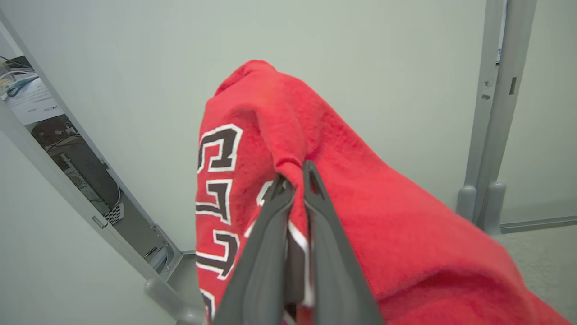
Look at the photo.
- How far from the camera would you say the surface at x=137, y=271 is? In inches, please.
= 20.6
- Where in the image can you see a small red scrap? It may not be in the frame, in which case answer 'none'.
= none
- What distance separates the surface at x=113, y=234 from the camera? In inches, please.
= 19.2
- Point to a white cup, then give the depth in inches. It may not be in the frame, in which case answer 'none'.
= none
